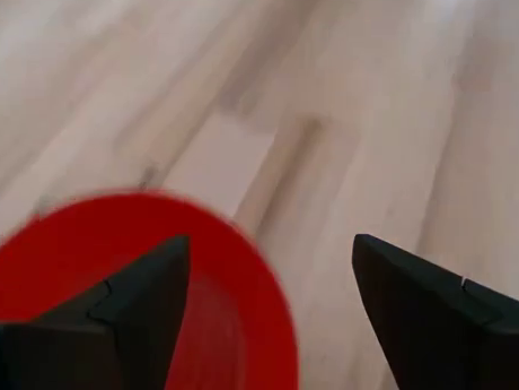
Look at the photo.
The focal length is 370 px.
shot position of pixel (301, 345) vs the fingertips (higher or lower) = lower
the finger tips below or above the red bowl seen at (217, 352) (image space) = above
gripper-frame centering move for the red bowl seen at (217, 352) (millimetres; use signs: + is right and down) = -21, 68
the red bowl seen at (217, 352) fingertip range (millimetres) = 78
